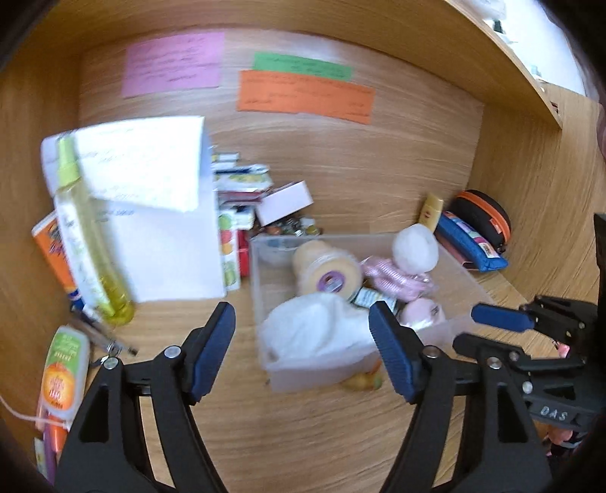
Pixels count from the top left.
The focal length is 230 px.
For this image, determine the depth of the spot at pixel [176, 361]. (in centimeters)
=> It's roughly 6.6 cm from the lens.
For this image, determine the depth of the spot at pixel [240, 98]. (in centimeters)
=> It's roughly 26.6 cm from the lens.
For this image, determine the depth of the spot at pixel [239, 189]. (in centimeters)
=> It's roughly 22.9 cm from the lens.
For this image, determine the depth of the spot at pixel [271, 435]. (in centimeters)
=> It's roughly 14.7 cm from the lens.
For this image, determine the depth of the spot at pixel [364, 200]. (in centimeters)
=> It's roughly 41.4 cm from the lens.
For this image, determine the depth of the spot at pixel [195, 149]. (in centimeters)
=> It's roughly 13.7 cm from the lens.
